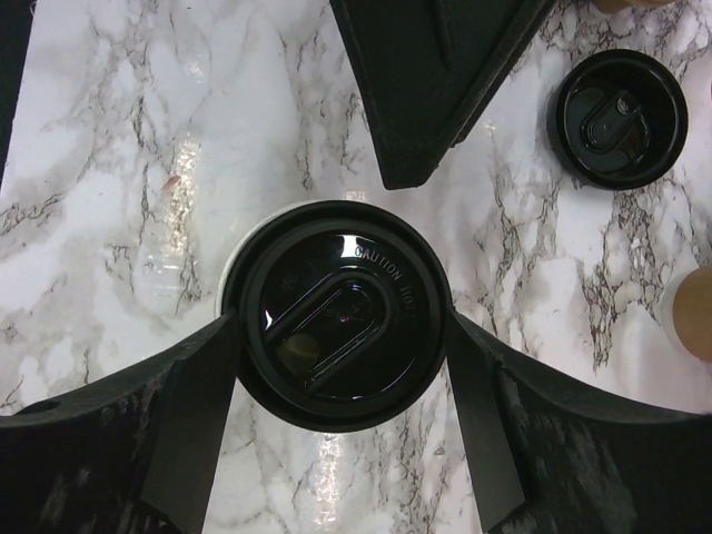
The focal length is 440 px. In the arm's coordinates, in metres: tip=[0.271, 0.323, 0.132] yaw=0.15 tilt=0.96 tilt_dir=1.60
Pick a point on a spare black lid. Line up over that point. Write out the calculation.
Spare black lid: pixel (617, 117)
Going straight down, the gripper lands at: (339, 326)
Error right in the image ~ 0.203 m
Error up in the image ~ 0.133 m
Image right, in the arm's axes = (cos(yaw), sin(yaw)) = (cos(0.15), sin(0.15)) = (0.989, 0.149)
Image up, in the arm's axes = (-sin(yaw), cos(yaw)) = (-0.149, 0.989)
Move = error right * image right + error up * image up = 0.203 * (0.989, 0.149) + 0.133 * (-0.149, 0.989) = (0.181, 0.162) m
Target = tip + move = (0.271, 0.323) + (0.181, 0.162) = (0.452, 0.485) m
Distance to move = sqrt(0.181**2 + 0.162**2) = 0.243 m
Lined up already (within 0.02 m)? 0.243 >= 0.02, so no
